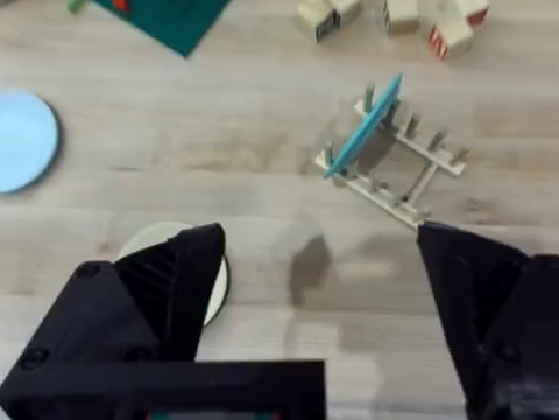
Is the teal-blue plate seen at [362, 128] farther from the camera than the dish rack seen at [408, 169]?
No.
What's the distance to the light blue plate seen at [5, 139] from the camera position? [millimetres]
Its depth is about 488 millimetres.
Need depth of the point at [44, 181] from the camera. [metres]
It's 0.477 metres away.
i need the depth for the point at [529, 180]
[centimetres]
40.6 centimetres, roughly.
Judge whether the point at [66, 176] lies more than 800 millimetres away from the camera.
No.
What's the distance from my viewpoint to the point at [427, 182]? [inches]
Roughly 16.4 inches from the viewpoint.
